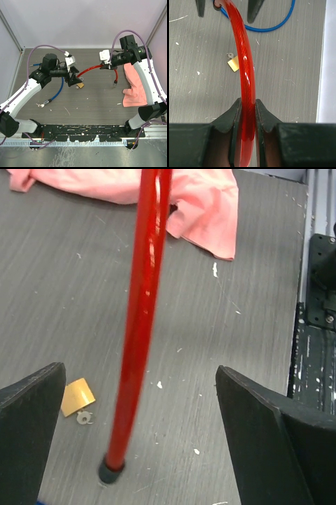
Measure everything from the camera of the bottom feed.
Euclidean distance to the padlock at (77, 396) from fingertips: 26.3 cm
